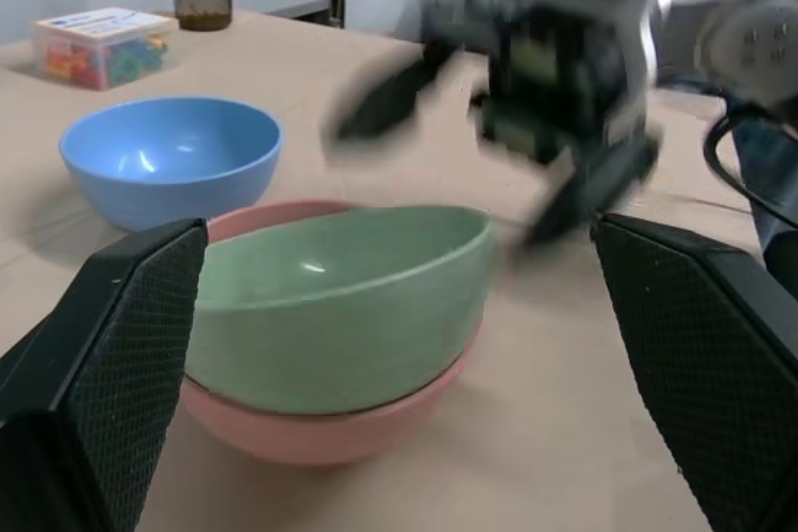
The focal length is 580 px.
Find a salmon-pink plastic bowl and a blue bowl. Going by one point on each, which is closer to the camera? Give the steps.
Salmon-pink plastic bowl: at (311, 441), depth ≈ 18.5 cm
Blue bowl: at (160, 161), depth ≈ 42.7 cm
Compare the depths: 18.5 < 42.7
Closer: salmon-pink plastic bowl
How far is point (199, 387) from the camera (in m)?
0.188
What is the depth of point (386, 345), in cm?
17.5
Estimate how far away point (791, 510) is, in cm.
6.2
